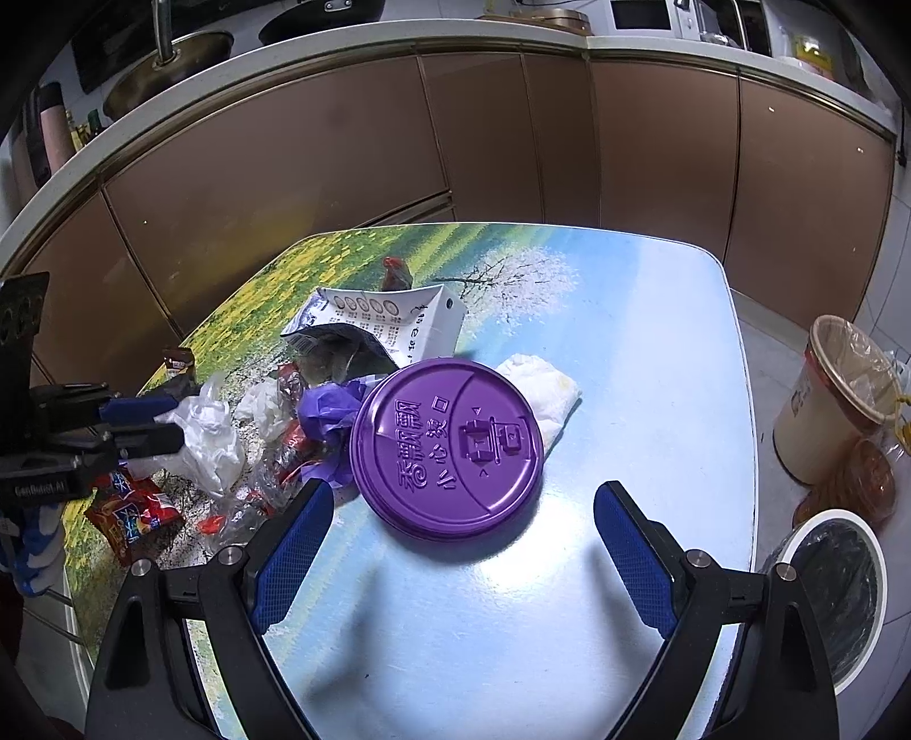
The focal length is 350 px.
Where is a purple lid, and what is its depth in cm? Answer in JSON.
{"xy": [447, 450], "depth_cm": 13.5}
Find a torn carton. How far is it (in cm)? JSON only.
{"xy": [387, 328], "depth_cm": 20.5}
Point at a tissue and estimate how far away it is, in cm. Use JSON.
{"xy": [546, 393], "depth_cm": 17.3}
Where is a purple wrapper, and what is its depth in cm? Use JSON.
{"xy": [330, 416], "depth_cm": 15.0}
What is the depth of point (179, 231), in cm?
34.9
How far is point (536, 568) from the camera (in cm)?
12.9
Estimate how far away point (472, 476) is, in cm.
13.4
